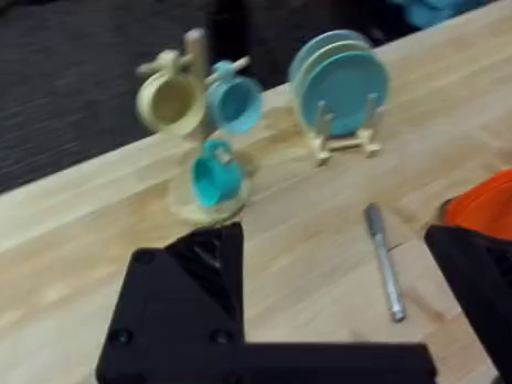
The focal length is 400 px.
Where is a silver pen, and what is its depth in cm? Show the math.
Pixel: (384, 263)
Endpoints: (370, 203), (399, 321)
Size in the image = sqrt((399 - 370)**2 + (321 - 203)**2) = 122 px
True size ~ 13.9 cm
Distance = focal length * true size / size in the image = 400 * 13.9 / 122 = 45.6 cm
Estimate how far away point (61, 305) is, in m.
0.423
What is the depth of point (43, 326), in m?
0.409
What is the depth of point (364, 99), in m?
0.520
